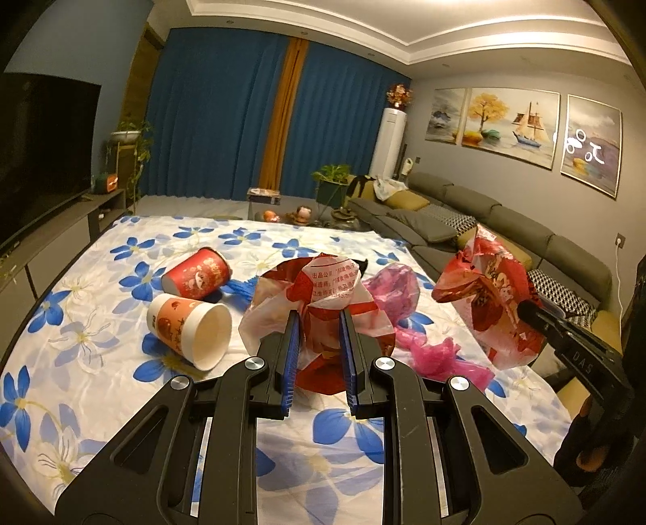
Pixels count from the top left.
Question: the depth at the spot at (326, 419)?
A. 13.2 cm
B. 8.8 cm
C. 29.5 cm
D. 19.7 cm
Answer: D. 19.7 cm

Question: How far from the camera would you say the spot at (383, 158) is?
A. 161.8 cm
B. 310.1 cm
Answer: B. 310.1 cm

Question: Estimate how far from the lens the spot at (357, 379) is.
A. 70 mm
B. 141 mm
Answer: A. 70 mm

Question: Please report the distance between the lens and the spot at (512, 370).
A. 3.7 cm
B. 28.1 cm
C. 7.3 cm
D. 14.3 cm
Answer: B. 28.1 cm

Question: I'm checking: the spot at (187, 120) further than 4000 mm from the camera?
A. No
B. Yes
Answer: A. No

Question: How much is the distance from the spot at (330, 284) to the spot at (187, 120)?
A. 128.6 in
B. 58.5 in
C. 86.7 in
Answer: A. 128.6 in

